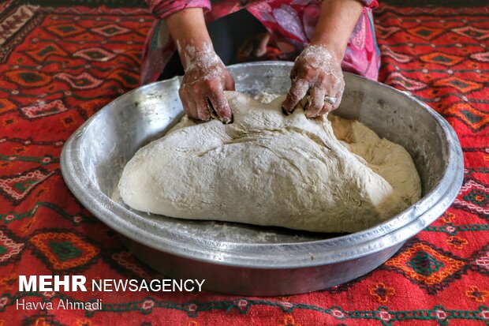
The length of the large aluminum tray is about 61.9 cm.
Between the dough @ x=273, y=172 and the large aluminum tray @ x=241, y=241, the distance is 12.7 cm.
The physical length of the dough comes to roughly 47.8 cm.
